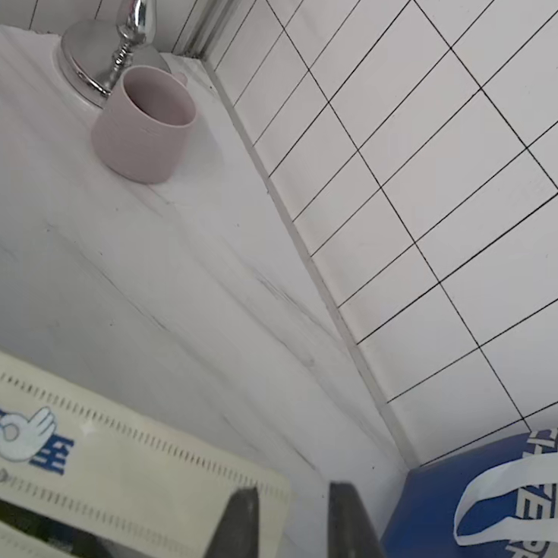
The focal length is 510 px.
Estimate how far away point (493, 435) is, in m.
0.554
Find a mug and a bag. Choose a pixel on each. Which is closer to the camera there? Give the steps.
Mug: pixel (144, 124), depth: about 54.2 cm
Bag: pixel (539, 533), depth: about 36.9 cm
Comparison: 36.9 < 54.2
Closer: bag
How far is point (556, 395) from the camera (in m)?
0.508
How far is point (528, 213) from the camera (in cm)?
51.7
